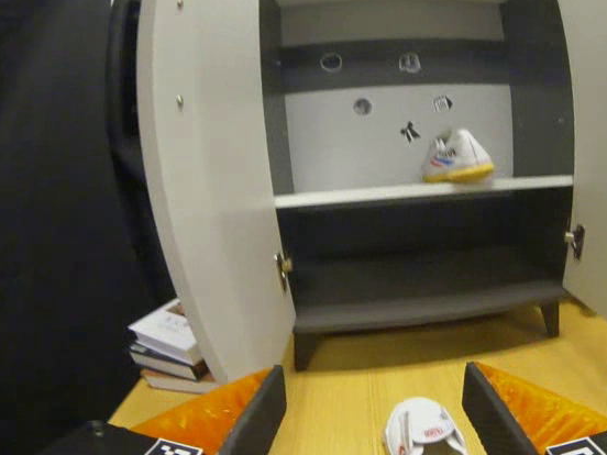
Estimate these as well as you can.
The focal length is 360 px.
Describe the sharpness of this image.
The image is somewhat soft and grainy, with little fine detail.
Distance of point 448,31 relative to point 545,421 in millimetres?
About 773 millimetres.
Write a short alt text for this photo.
An open cabinet with a white shoe on its shelf, seen from between a gripper's orange-and-black fingers.
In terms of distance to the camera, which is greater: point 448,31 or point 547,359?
Point 448,31 is the farther one.
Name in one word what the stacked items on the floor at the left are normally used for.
Reading
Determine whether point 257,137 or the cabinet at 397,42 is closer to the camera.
The nearer one is point 257,137.
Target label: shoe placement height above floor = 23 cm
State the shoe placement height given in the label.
The shoe placement height is 23 cm.
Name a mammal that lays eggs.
The platypus
